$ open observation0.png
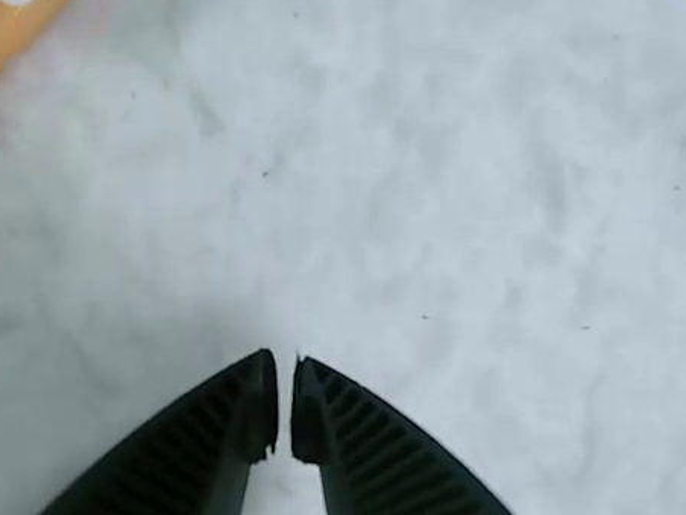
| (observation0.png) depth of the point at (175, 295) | 15.5 cm |
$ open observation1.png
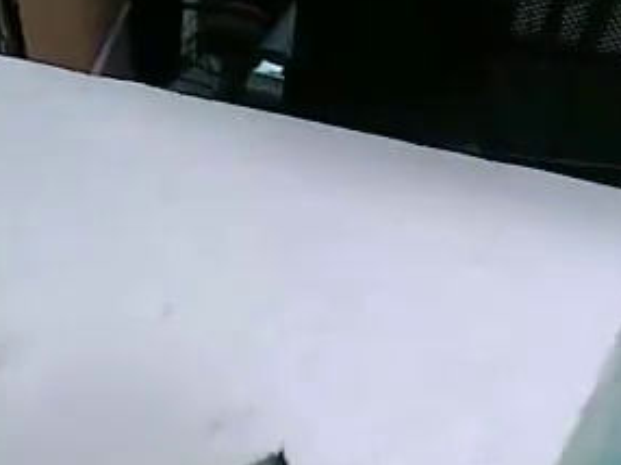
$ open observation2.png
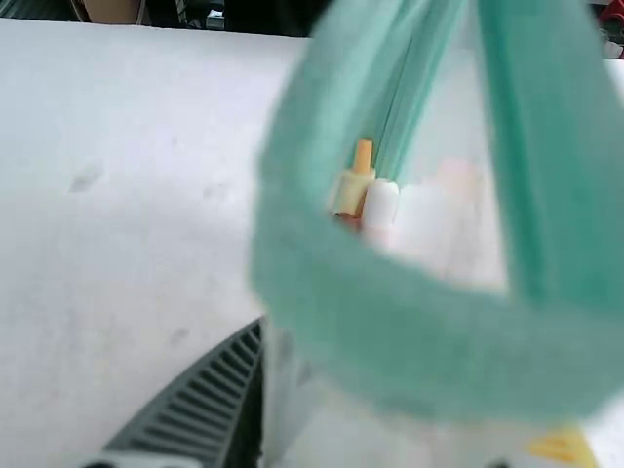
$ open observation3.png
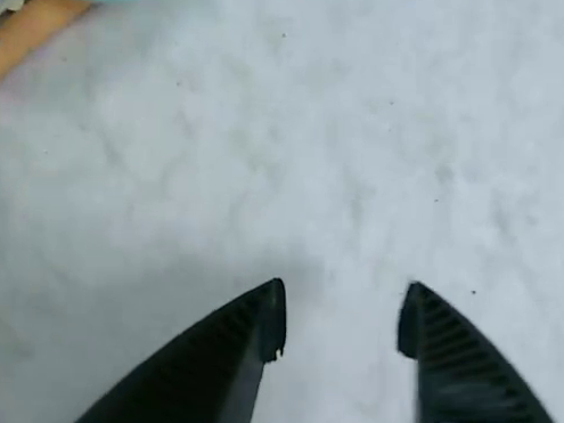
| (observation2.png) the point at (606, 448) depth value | 23.7 cm |
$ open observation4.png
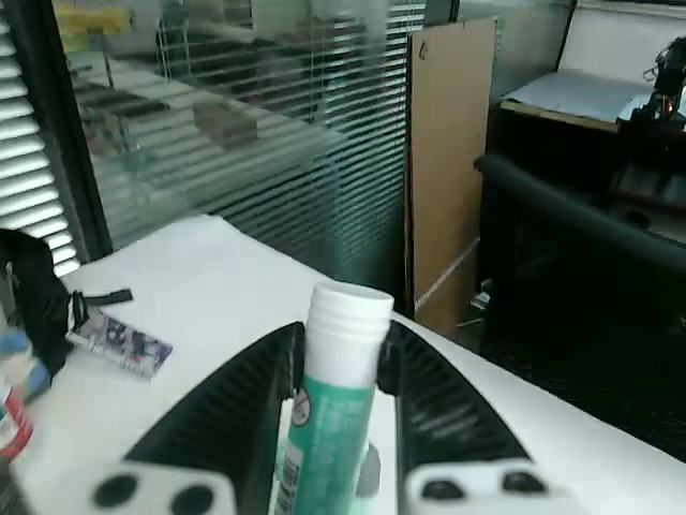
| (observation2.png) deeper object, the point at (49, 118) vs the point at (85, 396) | The point at (49, 118) |
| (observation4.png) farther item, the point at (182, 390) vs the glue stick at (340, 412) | The point at (182, 390) |
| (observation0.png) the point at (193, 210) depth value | 16.0 cm |
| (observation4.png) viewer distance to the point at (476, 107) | 134.9 cm |
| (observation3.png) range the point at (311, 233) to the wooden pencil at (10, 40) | 10.6 cm |
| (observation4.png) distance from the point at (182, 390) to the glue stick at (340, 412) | 45.8 cm |
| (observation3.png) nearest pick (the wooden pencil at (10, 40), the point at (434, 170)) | The wooden pencil at (10, 40) |
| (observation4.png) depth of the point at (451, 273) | 156.2 cm |
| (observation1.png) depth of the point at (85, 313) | 40.1 cm |
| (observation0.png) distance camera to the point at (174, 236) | 15.8 cm |
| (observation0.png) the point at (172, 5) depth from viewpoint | 16.5 cm |
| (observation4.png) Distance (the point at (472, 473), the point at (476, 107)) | 138.5 cm |
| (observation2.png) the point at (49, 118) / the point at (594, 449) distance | 43.9 cm |
